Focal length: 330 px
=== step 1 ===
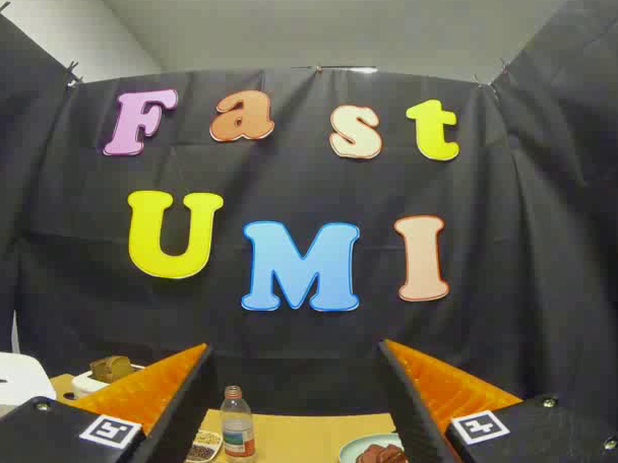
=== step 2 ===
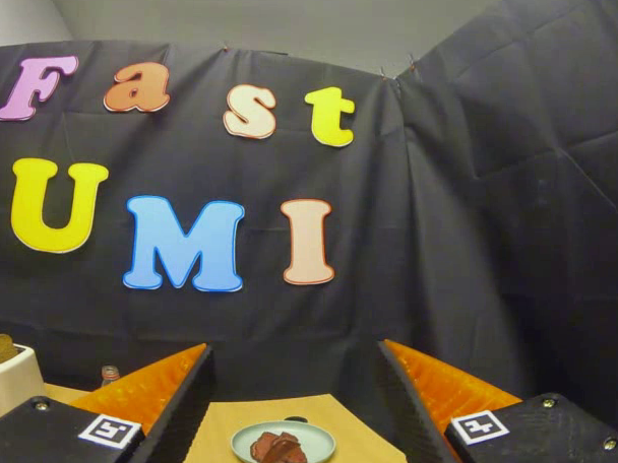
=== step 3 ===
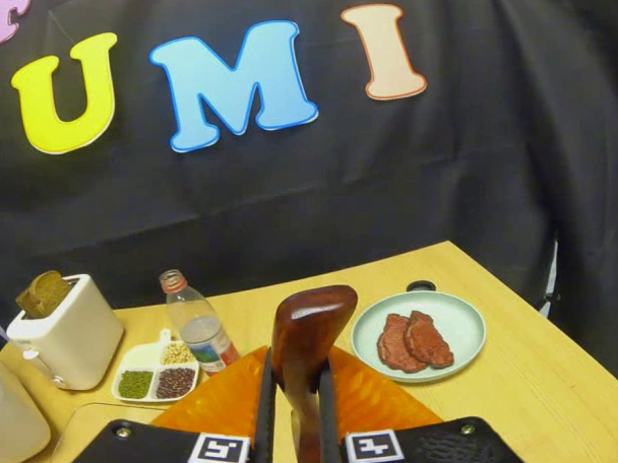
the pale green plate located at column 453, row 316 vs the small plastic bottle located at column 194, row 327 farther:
The pale green plate
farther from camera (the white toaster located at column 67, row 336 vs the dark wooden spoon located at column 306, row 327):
The white toaster
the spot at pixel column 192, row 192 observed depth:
0.8 metres
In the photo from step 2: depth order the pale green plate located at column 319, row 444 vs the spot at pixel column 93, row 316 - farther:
The spot at pixel column 93, row 316
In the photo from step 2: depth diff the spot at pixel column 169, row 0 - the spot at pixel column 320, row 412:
1.2 metres
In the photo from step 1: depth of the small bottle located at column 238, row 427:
0.5 metres
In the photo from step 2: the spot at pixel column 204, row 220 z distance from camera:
1.0 metres
